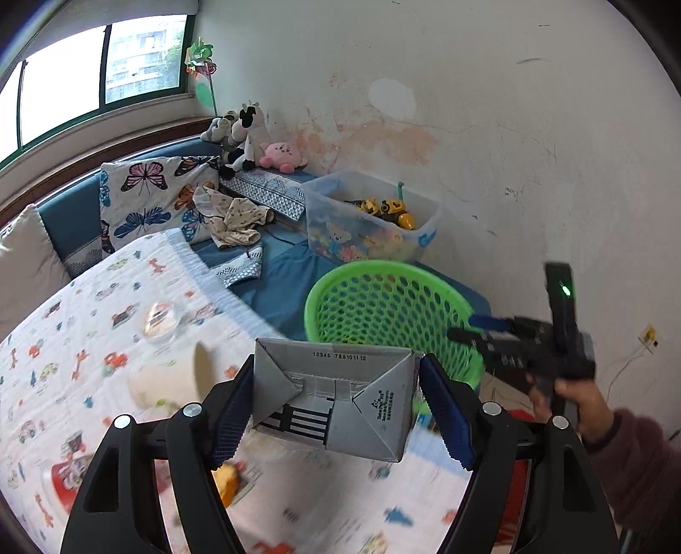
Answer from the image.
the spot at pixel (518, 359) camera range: 19.2 cm.
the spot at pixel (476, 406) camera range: 7.2 cm.
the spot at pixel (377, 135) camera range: 86.9 cm.
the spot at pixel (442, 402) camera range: 8.4 cm.
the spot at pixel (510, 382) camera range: 100.9 cm.
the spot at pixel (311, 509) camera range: 17.4 cm.
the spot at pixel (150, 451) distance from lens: 5.3 cm.
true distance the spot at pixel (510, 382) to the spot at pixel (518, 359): 112.0 cm.
